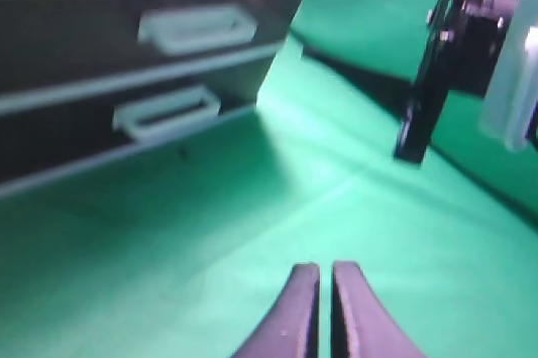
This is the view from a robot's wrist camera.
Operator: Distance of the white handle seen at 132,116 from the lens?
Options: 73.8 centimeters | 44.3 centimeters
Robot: 44.3 centimeters
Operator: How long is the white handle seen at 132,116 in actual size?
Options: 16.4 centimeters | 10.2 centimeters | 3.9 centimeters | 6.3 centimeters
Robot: 10.2 centimeters
